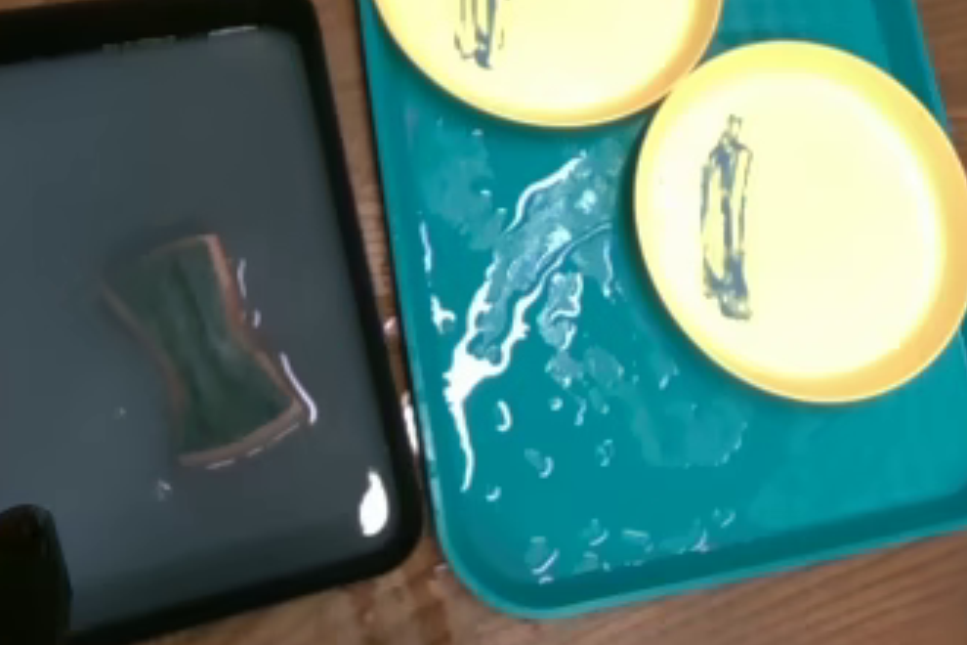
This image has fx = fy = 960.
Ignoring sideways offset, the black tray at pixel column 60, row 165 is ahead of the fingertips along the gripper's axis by thirty-three centimetres.
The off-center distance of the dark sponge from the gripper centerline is fourteen centimetres left.
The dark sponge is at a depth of forty-two centimetres.
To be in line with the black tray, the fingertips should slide twenty-one centimetres left.
